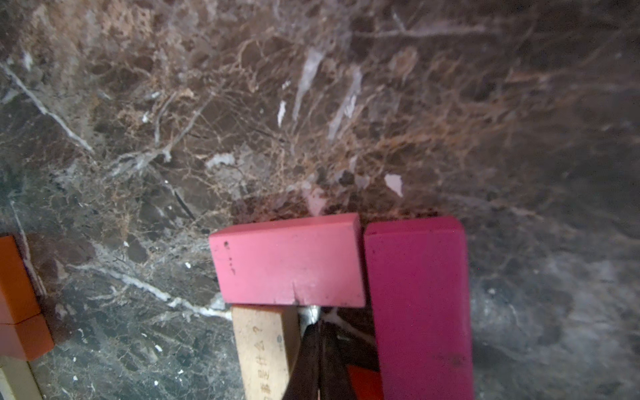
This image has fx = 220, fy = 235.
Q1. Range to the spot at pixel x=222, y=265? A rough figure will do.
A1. 9 centimeters

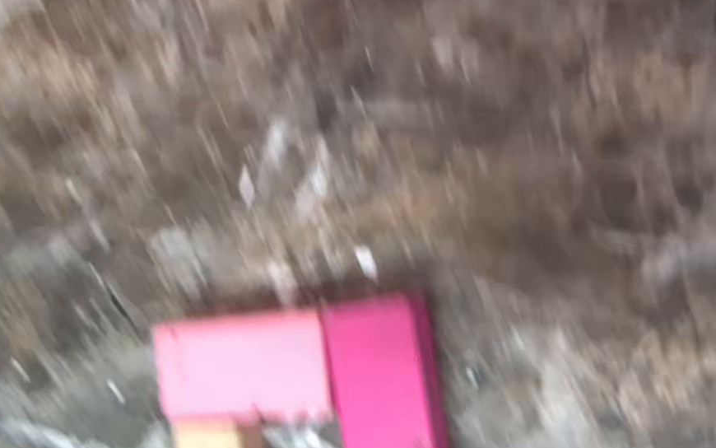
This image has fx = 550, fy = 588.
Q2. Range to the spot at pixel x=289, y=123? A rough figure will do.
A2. 19 centimeters

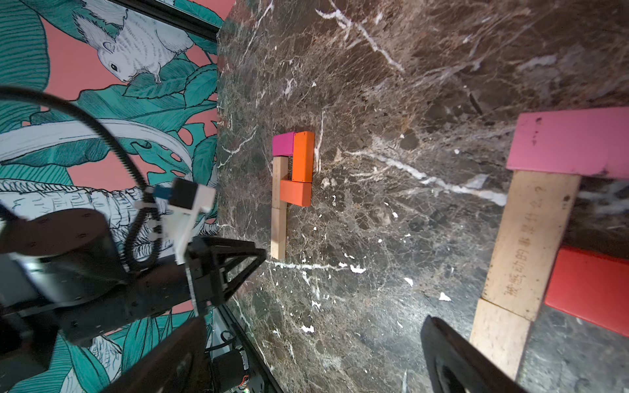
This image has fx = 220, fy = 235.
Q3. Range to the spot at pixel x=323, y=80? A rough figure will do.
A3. 27 centimeters

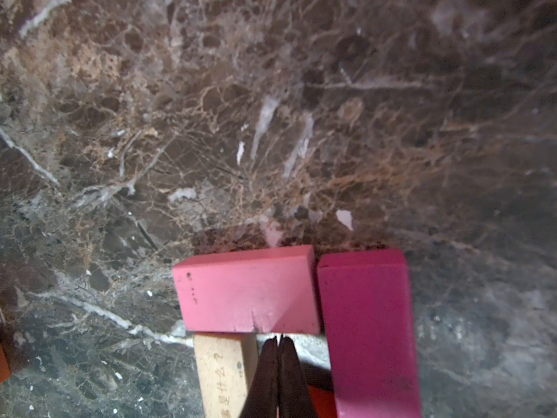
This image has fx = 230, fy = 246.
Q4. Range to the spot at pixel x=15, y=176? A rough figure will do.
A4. 15 centimeters

